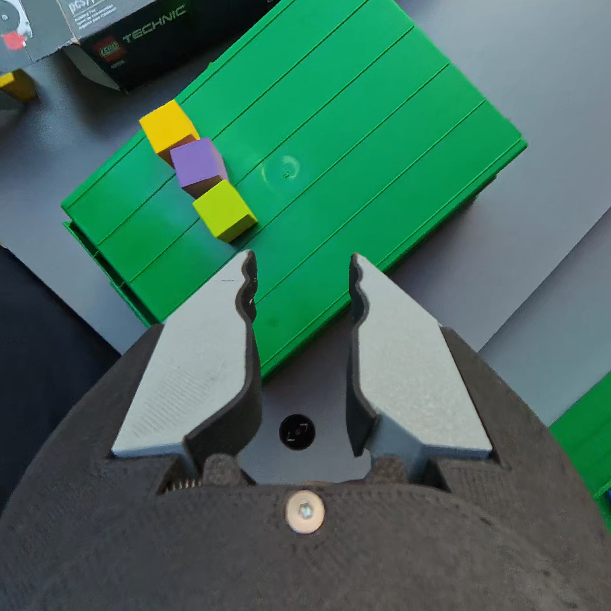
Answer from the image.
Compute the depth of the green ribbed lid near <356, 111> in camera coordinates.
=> 21.0 centimetres.
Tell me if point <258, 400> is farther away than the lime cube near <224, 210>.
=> No.
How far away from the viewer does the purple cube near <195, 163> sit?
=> 19.0 centimetres.
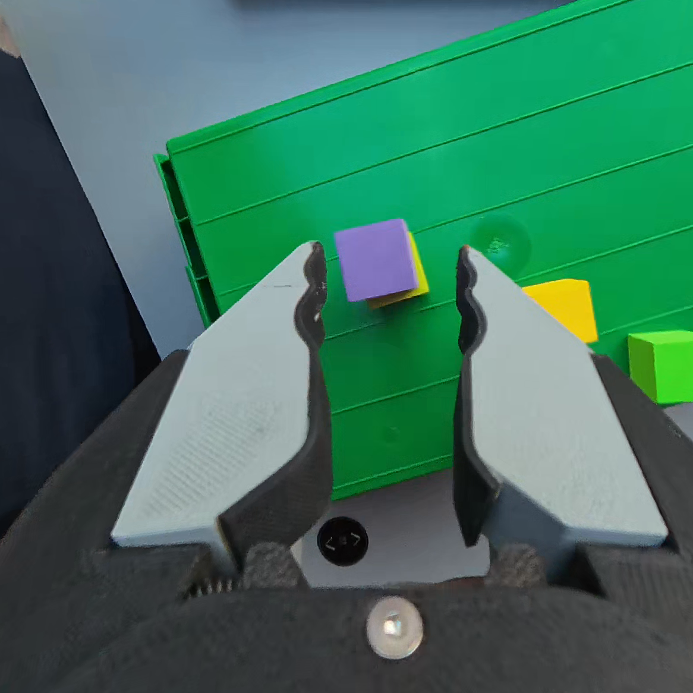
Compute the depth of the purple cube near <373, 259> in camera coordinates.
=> 16.6 centimetres.
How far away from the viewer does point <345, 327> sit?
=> 22.3 centimetres.
